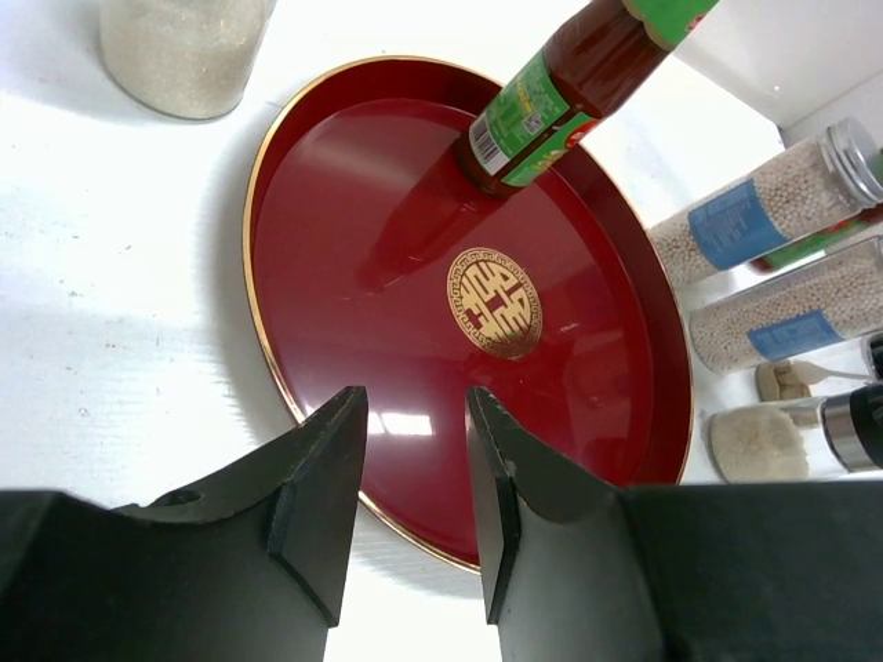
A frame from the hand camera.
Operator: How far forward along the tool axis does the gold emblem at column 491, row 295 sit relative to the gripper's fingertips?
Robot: 14 cm
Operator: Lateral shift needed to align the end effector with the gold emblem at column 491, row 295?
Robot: 4 cm right
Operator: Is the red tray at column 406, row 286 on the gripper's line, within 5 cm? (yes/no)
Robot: No
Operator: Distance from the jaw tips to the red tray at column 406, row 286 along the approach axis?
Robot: 12 cm
